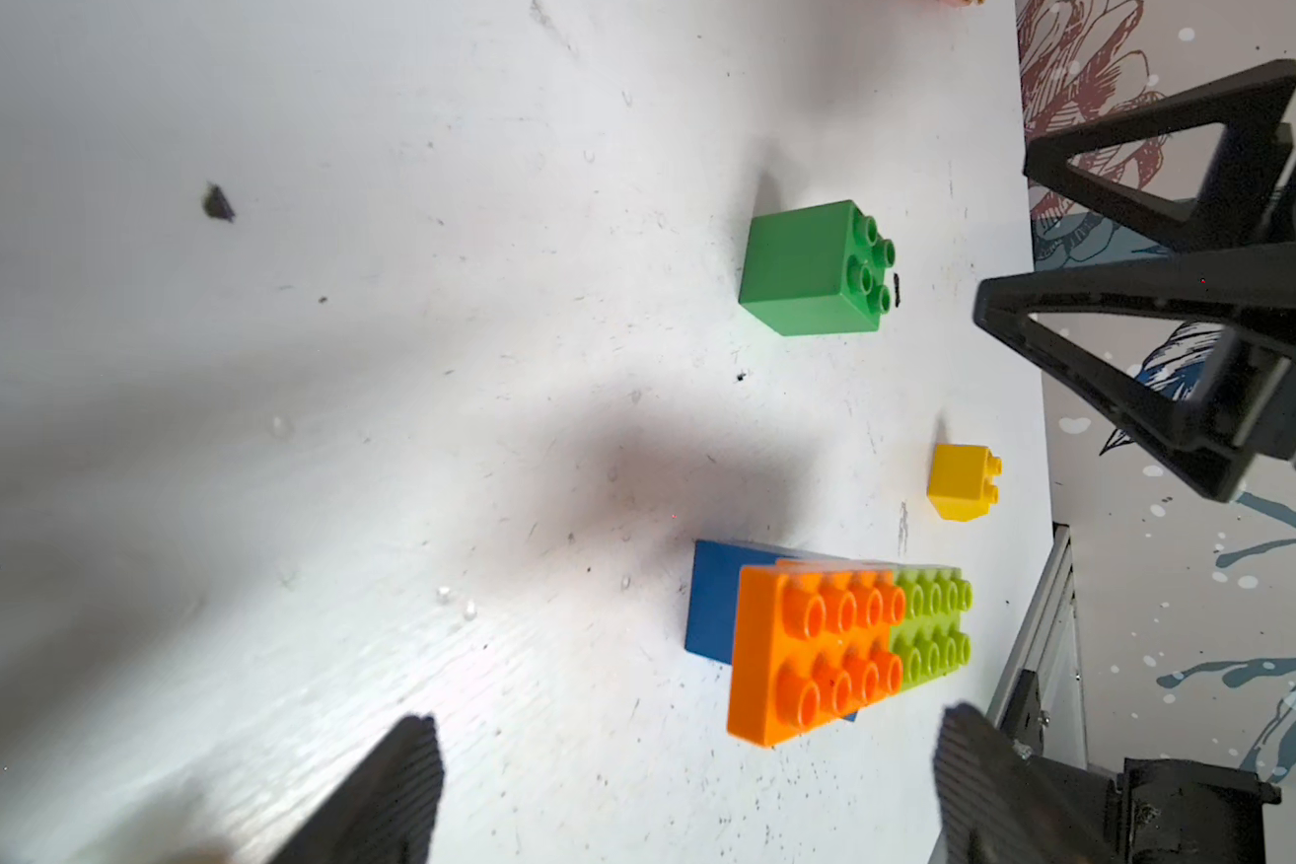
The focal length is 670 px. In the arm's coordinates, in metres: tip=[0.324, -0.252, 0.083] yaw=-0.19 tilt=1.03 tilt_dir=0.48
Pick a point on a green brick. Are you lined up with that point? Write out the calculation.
Green brick: pixel (819, 256)
Spot straight below the gripper: (420, 643)
Gap right in the picture ≈ 0.117 m
Gap up in the picture ≈ 0.092 m
Picture right, in the arm's axes = (cos(yaw), sin(yaw)) = (cos(-0.19), sin(-0.19)) = (0.982, -0.189)
Picture up, in the arm's axes = (-sin(yaw), cos(yaw)) = (0.189, 0.982)
Move = gap right × picture right + gap up × picture up = 0.117 × (0.982, -0.189) + 0.092 × (0.189, 0.982) = (0.132, 0.068) m
Target = tip + move = (0.324, -0.252) + (0.132, 0.068) = (0.456, -0.184) m
Distance to move = √(0.132² + 0.068²) = 0.148 m
Lined up (within 0.02 m)? 0.148 ≥ 0.02, so no
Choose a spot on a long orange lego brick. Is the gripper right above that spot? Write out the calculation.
Long orange lego brick: pixel (813, 663)
Spot straight below the gripper: (420, 643)
Gap right in the picture ≈ 0.061 m
Gap up in the picture ≈ -0.008 m
Picture right, in the arm's axes = (cos(yaw), sin(yaw)) = (cos(-0.19), sin(-0.19)) = (0.982, -0.189)
Picture up, in the arm's axes = (-sin(yaw), cos(yaw)) = (0.189, 0.982)
Move = gap right × picture right + gap up × picture up = 0.061 × (0.982, -0.189) + (-0.008) × (0.189, 0.982) = (0.058, -0.019) m
Target = tip + move = (0.324, -0.252) + (0.058, -0.019) = (0.382, -0.271) m
Distance to move = √(0.058² + (-0.019)²) = 0.061 m
Lined up (within 0.02 m)? 0.061 ≥ 0.02, so no
